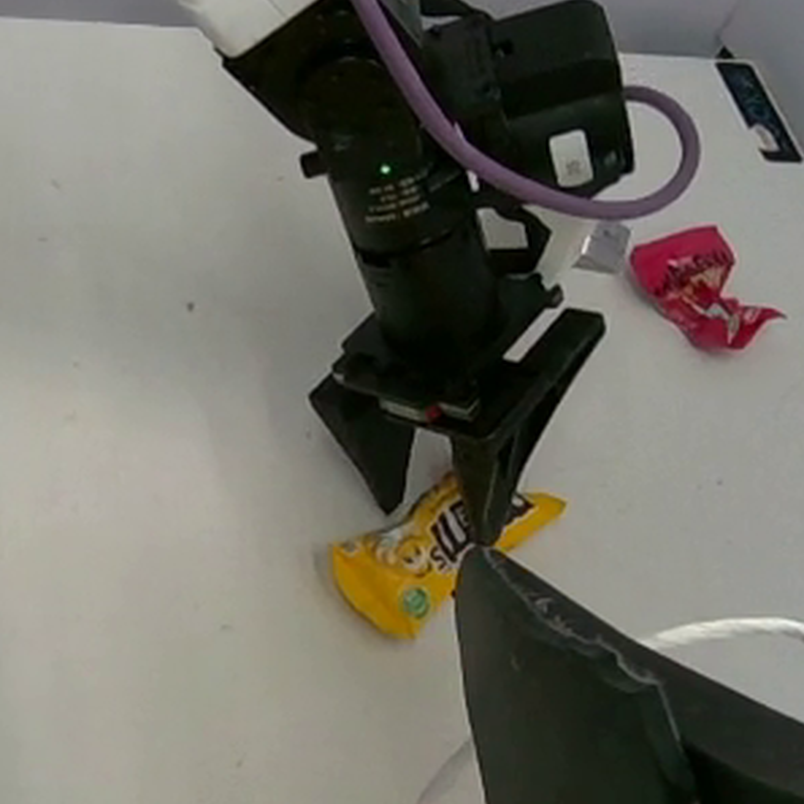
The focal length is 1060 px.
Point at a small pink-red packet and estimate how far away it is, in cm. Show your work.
Position in the image: (683, 269)
Endpoints: (664, 239), (745, 344)
Size in pixels = sqrt((745 - 664)**2 + (344 - 239)**2) = 133 px
True size ~ 8.8 cm
Distance = focal length * true size / size in pixels = 1060 * 8.8 / 133 = 70.1 cm
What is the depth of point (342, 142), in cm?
39.6
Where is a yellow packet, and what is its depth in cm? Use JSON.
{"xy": [393, 572], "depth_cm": 52.7}
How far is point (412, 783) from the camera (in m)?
0.502
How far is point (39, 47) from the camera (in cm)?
72.1
